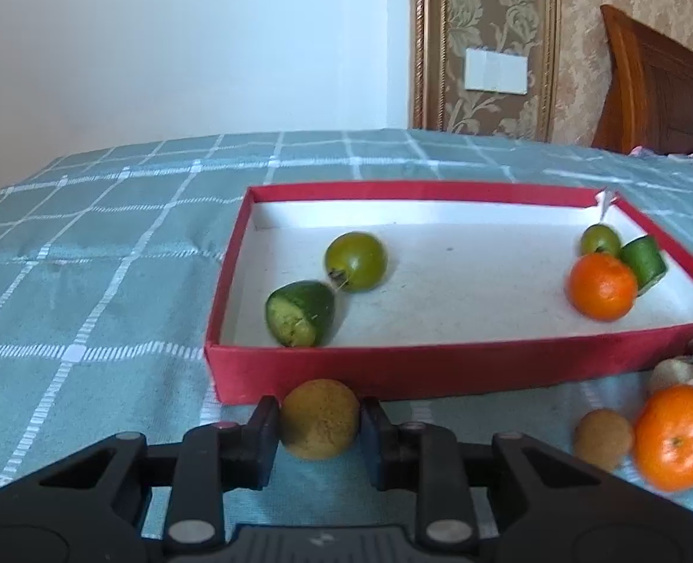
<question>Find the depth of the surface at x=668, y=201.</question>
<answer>45.5 cm</answer>
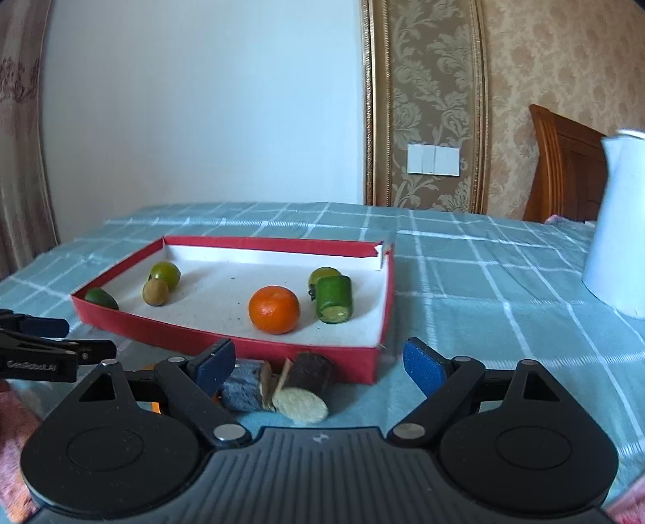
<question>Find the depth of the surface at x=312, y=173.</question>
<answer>91.5 cm</answer>
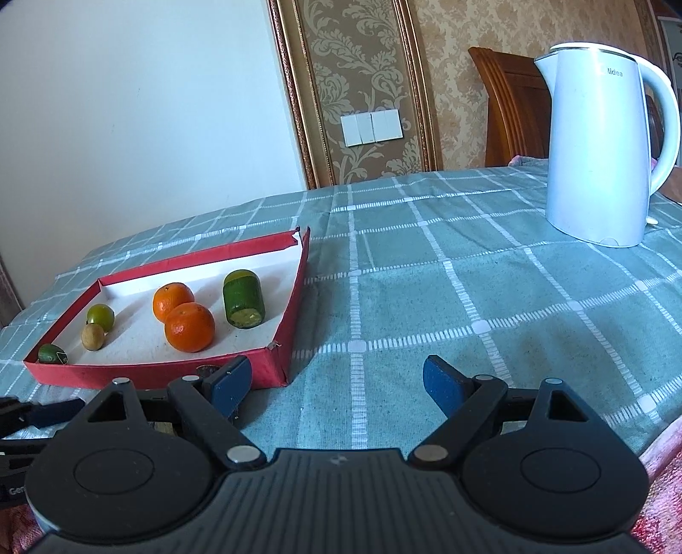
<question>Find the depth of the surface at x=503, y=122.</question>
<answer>80.3 cm</answer>
